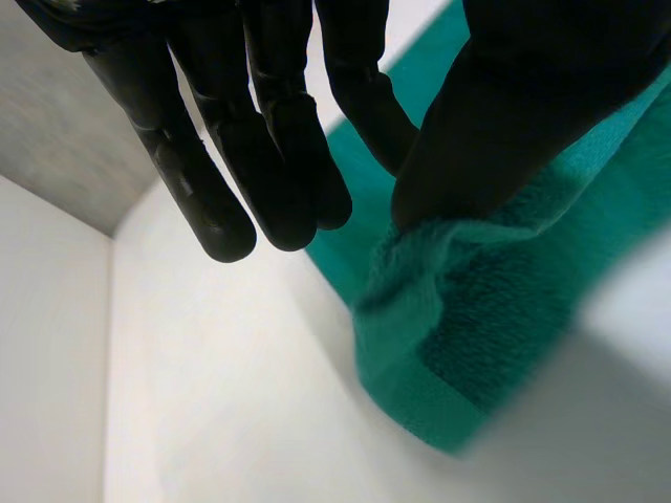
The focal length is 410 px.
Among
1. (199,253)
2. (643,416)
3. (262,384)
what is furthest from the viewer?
(199,253)

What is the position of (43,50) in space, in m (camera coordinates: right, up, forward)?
(-0.402, 0.281, 0.560)

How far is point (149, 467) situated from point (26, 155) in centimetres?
54.5

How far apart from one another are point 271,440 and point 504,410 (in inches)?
5.21

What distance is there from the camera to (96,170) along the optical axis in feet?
2.15

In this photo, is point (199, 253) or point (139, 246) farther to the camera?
point (139, 246)

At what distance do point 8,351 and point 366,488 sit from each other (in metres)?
0.36

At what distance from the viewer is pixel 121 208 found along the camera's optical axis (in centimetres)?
69.8

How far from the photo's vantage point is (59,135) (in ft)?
2.01

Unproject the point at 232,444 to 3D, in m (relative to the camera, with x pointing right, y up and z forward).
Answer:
(-0.064, -0.116, 0.250)

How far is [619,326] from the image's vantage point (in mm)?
148

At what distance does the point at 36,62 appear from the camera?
0.56 m

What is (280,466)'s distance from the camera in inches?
8.54

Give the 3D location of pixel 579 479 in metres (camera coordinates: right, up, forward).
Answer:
(0.081, -0.075, 0.136)

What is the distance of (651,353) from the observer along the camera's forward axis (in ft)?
0.45

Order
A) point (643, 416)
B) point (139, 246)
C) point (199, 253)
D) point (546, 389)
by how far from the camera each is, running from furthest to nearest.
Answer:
1. point (139, 246)
2. point (199, 253)
3. point (546, 389)
4. point (643, 416)

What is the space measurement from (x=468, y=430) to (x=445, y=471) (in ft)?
0.06

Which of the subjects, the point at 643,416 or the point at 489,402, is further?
the point at 489,402

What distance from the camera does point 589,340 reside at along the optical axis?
15.3cm

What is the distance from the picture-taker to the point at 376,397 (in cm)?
19.3

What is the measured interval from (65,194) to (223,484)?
0.60 metres

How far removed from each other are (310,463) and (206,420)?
106 mm

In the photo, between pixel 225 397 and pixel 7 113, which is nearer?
pixel 225 397
